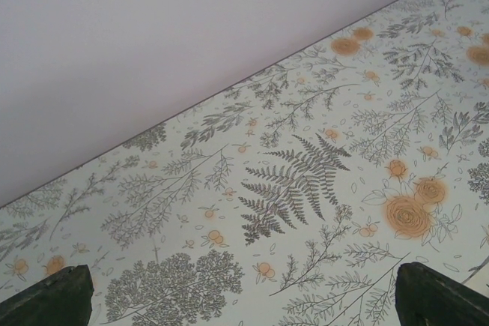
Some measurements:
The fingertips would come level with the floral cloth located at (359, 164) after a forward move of 25.6 centimeters.
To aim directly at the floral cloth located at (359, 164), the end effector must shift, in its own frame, down.
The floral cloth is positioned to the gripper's right.
